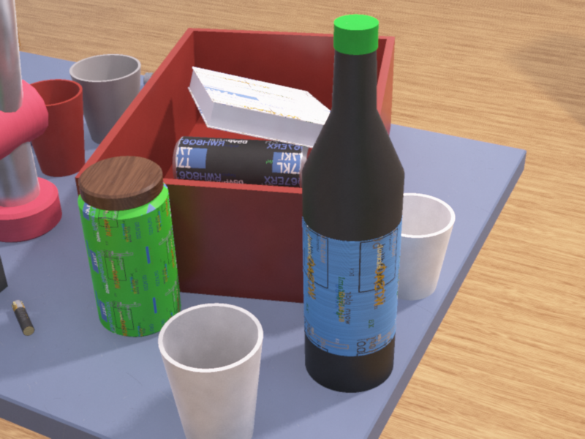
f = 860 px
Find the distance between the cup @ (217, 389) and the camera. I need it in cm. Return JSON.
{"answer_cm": 59.9}
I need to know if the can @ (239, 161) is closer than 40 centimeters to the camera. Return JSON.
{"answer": false}
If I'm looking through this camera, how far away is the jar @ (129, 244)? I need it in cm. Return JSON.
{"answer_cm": 70.6}
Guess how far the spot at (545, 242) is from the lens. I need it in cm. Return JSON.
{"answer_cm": 219.3}
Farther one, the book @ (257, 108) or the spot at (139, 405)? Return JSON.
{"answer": "book @ (257, 108)"}
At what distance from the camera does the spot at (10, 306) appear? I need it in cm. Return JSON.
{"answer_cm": 80.8}
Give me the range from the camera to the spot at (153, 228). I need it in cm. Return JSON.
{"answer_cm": 71.1}
